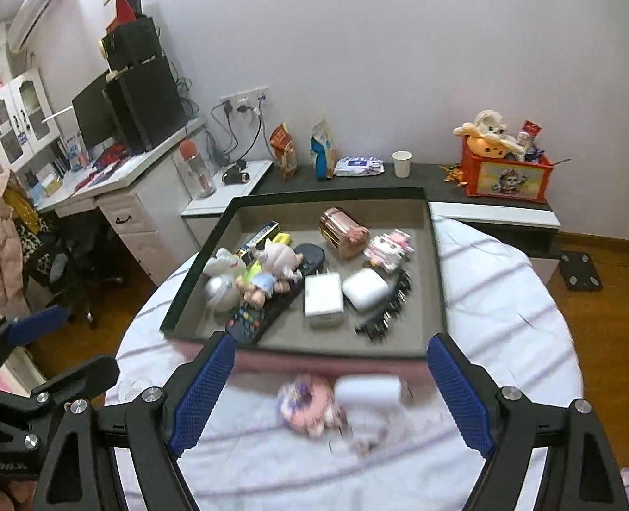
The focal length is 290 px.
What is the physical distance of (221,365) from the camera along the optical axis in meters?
0.101

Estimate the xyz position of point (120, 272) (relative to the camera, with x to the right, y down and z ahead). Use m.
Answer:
(-1.330, 0.110, 1.621)

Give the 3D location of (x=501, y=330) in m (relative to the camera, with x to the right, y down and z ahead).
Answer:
(0.193, 0.077, 0.242)

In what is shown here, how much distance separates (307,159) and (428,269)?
1.055 m

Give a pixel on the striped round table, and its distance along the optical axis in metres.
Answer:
(497, 314), 0.255 metres

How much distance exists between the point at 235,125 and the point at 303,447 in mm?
1286

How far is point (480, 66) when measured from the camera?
75.1cm

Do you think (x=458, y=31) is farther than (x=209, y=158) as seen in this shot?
No

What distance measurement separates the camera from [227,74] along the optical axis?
102.2 centimetres

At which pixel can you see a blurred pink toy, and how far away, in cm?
(307,402), 22.5 cm

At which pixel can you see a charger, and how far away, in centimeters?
(323, 301), 29.2 centimeters

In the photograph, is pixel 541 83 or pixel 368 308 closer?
pixel 368 308

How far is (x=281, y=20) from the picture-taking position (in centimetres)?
81.5

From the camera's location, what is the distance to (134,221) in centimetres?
98.1

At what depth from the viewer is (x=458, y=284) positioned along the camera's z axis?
0.973 ft

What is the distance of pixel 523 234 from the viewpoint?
0.797 m

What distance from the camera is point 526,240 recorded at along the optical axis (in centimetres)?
80.7

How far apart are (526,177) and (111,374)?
3.677ft

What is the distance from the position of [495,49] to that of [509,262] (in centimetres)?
94.8
